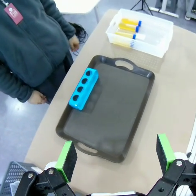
distance camera the tubes at (128, 27)
Report lengths in centimetres. Answer in JSON.

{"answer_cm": 70}

How far off is the rack at (83, 88) from point (82, 97)? Report lengths in centimetres. Answer in JSON.

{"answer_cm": 4}

How far does the camera sit from point (82, 97)? Report lengths in centimetres. Answer in JSON.

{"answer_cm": 56}

How far is the rack at (83, 88) from where the picture was taken? Report lengths in centimetres. Answer in JSON.

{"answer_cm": 58}

